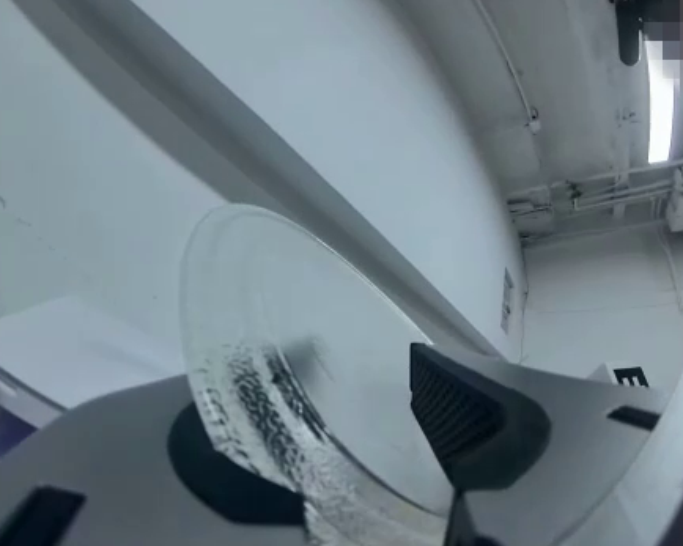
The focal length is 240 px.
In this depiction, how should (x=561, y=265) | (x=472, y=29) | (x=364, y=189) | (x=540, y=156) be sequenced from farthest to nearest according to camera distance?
(x=561, y=265) → (x=540, y=156) → (x=472, y=29) → (x=364, y=189)

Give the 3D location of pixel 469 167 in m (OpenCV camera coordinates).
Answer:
(0.896, -0.717, 1.407)

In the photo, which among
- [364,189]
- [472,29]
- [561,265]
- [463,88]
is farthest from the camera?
[561,265]

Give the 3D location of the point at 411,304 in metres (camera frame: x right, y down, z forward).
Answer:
(0.339, 0.159, 1.139)

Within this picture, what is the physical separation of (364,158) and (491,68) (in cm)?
153.6

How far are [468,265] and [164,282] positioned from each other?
137.9cm

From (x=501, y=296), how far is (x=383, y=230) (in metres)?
1.561

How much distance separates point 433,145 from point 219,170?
40.11 inches

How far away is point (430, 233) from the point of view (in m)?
0.983

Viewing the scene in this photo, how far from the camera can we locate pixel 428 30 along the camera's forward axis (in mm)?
1076

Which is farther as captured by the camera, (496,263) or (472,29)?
(496,263)

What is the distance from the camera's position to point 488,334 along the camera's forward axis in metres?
1.496

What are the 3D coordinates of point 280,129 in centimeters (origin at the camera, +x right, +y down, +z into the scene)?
(-15.9, -35.6, 52.4)

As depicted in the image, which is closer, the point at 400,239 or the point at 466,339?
the point at 400,239

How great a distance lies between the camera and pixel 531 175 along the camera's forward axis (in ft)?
5.799

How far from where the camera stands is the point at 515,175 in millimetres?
1853

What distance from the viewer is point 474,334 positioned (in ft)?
4.713

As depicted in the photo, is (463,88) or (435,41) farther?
(463,88)

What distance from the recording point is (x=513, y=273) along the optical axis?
2092 mm

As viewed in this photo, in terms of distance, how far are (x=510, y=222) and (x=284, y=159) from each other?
8.572 ft

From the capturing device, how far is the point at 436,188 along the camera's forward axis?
104.7cm

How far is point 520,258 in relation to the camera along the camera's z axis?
7.927 ft

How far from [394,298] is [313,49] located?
1025 mm
